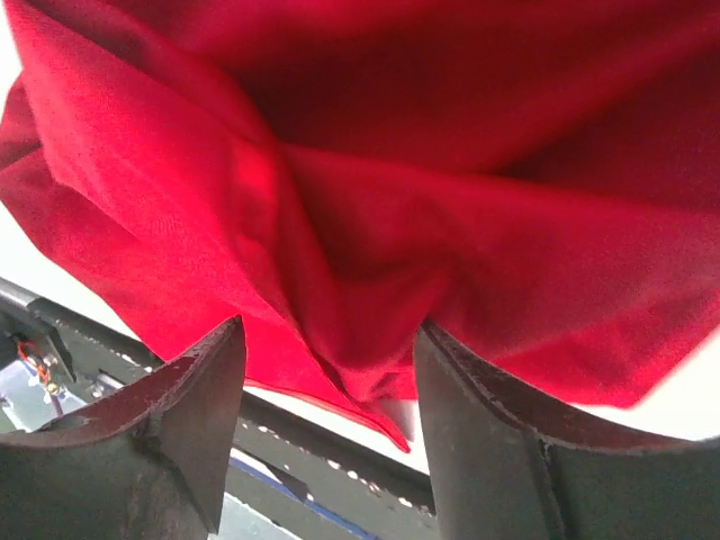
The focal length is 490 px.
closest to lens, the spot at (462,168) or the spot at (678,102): the spot at (678,102)
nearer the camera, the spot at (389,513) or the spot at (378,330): the spot at (378,330)
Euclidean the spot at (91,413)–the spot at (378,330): 10.1 centimeters
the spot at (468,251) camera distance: 14.6 centimeters
